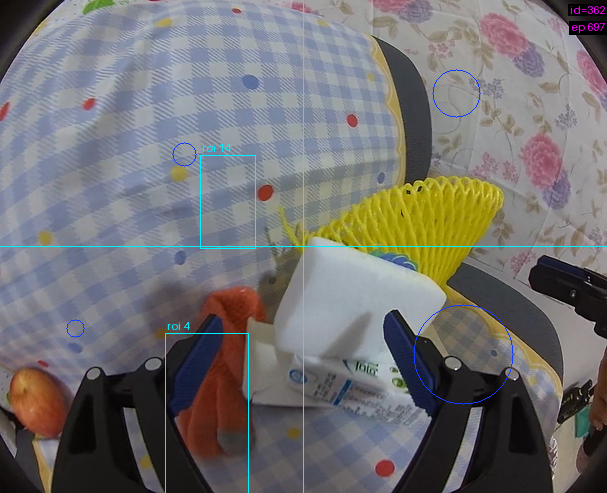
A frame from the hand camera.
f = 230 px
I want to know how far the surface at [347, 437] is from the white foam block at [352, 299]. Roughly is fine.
0.11 meters
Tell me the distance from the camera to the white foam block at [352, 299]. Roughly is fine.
Around 0.12 meters.
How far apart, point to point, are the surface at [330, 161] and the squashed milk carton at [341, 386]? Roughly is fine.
They're about 0.19 meters apart.
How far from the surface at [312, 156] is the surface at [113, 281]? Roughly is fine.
0.20 meters
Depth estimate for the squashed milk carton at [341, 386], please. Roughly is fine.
Somewhere near 0.14 meters.
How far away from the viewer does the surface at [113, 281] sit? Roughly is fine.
Looks like 0.13 meters.
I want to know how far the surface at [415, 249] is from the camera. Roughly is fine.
That's 0.15 meters.
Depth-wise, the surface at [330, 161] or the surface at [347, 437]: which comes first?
Going with the surface at [347, 437].
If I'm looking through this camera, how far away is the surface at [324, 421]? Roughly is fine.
Maybe 0.14 meters.
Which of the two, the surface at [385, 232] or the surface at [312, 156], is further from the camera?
The farther one is the surface at [312, 156].
